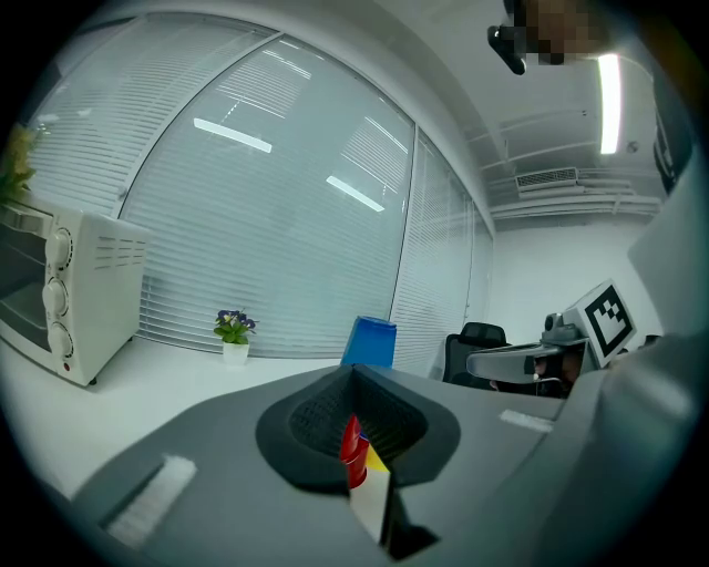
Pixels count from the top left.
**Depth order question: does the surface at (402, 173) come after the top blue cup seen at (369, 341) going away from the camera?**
yes

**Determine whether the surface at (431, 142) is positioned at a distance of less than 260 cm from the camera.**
yes

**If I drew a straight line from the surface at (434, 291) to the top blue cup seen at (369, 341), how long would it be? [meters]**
1.031 m

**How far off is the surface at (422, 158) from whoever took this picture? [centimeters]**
100.5 cm

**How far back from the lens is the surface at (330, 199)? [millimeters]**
607 mm

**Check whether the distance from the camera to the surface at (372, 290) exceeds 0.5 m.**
yes

